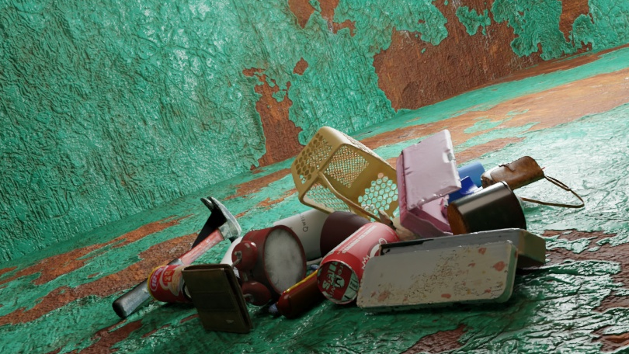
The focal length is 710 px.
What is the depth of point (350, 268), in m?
0.95
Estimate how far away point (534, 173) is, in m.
1.07
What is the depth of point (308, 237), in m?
1.18
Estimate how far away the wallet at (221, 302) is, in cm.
100.2
